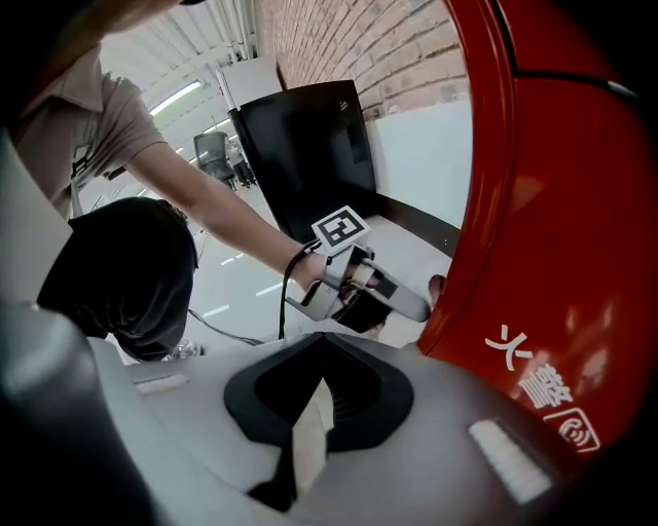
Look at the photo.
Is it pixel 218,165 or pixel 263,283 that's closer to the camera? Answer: pixel 263,283
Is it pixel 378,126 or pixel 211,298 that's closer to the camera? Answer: pixel 378,126
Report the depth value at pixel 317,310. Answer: 7.8 inches
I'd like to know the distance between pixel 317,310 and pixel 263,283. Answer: 13.3 inches
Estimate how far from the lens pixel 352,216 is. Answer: 8.6 inches
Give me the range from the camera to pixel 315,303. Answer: 7.9 inches
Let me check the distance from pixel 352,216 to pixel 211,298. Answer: 23.0 inches
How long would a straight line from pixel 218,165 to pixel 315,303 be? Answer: 85.7 inches
